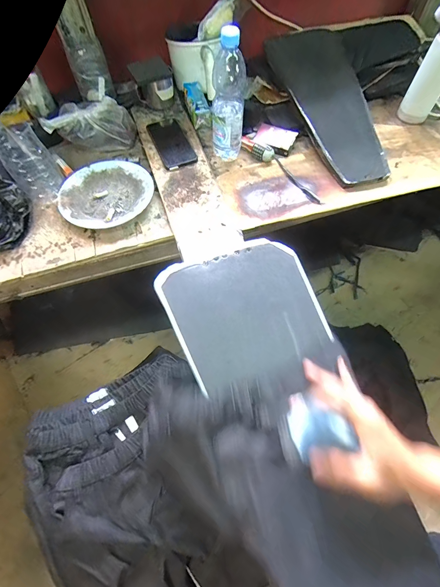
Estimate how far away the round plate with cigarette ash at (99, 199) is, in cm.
63.1
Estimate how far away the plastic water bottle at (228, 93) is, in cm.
61.2
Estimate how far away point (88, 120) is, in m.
0.643
